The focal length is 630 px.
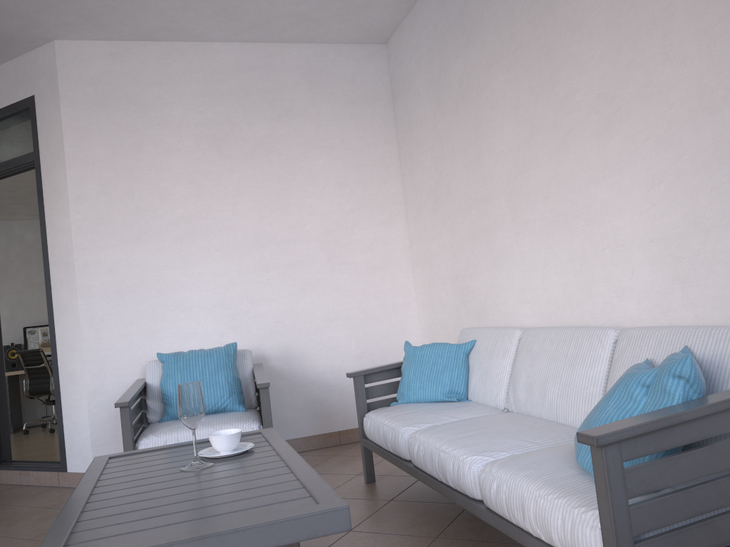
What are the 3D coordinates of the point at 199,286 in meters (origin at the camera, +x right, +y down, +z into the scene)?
(-1.11, 0.09, 4.25)

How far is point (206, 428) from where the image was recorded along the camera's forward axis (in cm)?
340

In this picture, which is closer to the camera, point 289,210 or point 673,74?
point 673,74

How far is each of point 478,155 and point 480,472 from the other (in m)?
2.00

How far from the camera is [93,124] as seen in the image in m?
4.14

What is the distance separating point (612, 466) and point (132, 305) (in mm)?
3402

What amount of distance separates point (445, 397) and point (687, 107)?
1.73m

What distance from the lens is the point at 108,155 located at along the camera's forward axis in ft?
13.6

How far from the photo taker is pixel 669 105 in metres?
2.21

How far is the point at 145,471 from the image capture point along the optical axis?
217cm

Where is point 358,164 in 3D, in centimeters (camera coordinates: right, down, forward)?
(-4, -80, 464)

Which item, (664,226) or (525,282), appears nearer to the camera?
(664,226)

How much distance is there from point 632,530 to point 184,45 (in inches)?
160

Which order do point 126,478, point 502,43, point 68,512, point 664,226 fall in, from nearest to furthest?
point 68,512 < point 126,478 < point 664,226 < point 502,43

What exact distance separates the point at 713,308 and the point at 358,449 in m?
2.66

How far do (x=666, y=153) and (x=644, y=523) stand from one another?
52.8 inches

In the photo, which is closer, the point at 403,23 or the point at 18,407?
the point at 403,23

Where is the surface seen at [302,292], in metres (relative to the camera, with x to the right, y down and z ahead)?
(-0.44, 0.13, 4.45)

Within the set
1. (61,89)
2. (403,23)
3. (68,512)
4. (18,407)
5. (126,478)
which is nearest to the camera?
(68,512)

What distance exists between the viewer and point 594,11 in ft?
8.30

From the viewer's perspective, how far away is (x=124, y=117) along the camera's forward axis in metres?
4.21

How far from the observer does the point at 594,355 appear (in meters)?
2.36

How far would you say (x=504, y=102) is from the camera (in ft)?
10.6
